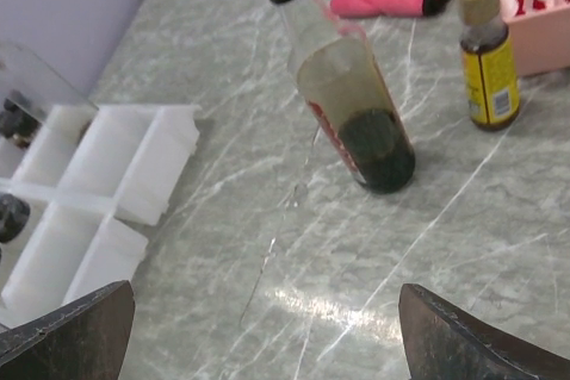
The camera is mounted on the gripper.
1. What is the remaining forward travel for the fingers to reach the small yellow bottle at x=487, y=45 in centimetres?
approx. 27 cm
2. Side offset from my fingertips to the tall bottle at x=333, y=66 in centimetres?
right: 4 cm
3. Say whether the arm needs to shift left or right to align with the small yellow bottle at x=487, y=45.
right
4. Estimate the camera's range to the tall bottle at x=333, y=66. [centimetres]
approx. 34 cm
